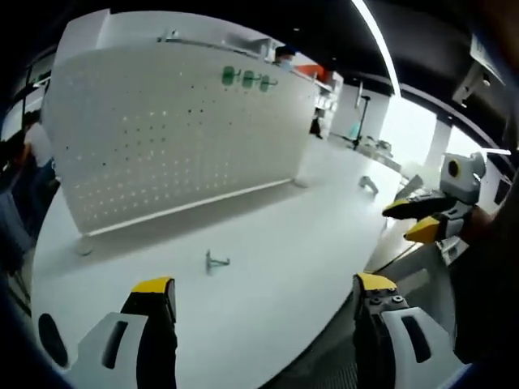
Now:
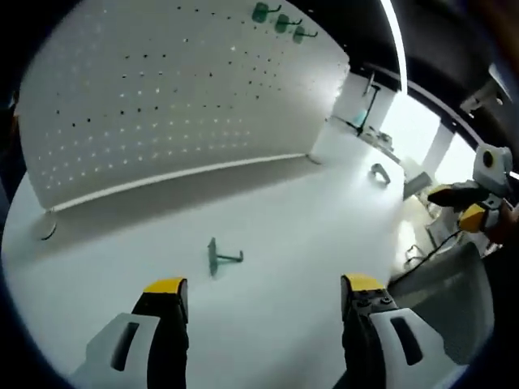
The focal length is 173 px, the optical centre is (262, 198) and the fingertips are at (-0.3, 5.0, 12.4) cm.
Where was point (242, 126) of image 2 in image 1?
[229, 163]
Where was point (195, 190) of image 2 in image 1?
[196, 217]
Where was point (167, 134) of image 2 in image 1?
[164, 173]
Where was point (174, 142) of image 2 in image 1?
[171, 178]
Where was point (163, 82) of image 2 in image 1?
[154, 135]
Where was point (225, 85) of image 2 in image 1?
[207, 135]
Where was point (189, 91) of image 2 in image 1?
[181, 143]
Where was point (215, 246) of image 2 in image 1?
[210, 255]
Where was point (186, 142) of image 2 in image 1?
[181, 178]
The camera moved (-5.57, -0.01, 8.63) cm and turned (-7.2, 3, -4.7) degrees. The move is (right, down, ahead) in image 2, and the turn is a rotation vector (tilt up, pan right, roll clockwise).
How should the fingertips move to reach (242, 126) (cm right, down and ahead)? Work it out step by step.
Same point in image 1: (229, 163)
Lens distortion: small
Corrected for the turn = (229, 163) rotated by (7.2, -3, 4.7) degrees = (222, 136)
Shift in x = 222 - 242 = -20 px
Pixels from centre = 222 - 262 = -40 px
Depth = (focal length * move right - pixels from centre * move ahead) / shift = (173 * (-5.57) - (-40) * 8.63) / (-20) = (-963.61 - (-345.2)) / (-20) = -618.41 / (-20) = 30.9 cm
Right of the camera ≈ -3.7 cm
Down from the camera ≈ -13.8 cm
From the fingertips = (right, down, depth) - fingertips = (-3.7, -13.8, 30.9) - (-0.3, 5.0, 12.4) = (-3.4, -18.8, 18.5) cm
Would closing now pinch that exact spot? no
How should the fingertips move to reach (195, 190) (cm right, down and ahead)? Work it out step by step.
Same point in image 1: (196, 217)
Lens distortion: too large to triangulate
Depth by eye ≈ 27.0 cm
Right of the camera ≈ -10.9 cm
Down from the camera ≈ -1.3 cm
From the fingertips = (right, down, depth) - fingertips = (-10.9, -1.3, 27.0) - (-0.3, 5.0, 12.4) = (-10.6, -6.3, 14.6) cm
Would closing now pinch that exact spot? no
